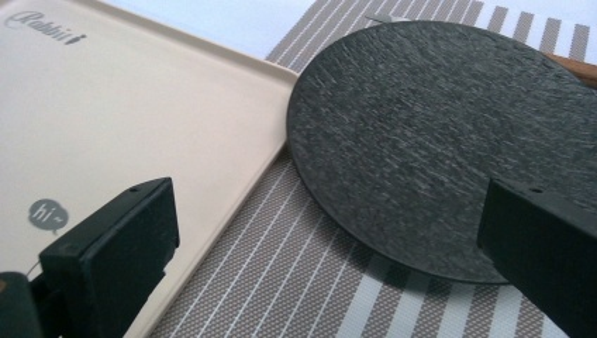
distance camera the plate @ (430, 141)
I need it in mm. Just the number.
208
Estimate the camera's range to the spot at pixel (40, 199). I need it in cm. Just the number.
20.9
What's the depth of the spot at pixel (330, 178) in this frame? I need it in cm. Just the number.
18.7
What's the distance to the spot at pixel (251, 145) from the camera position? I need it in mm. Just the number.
225
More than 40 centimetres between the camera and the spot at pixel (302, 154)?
No.
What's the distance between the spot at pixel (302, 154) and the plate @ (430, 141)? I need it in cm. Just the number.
8.9
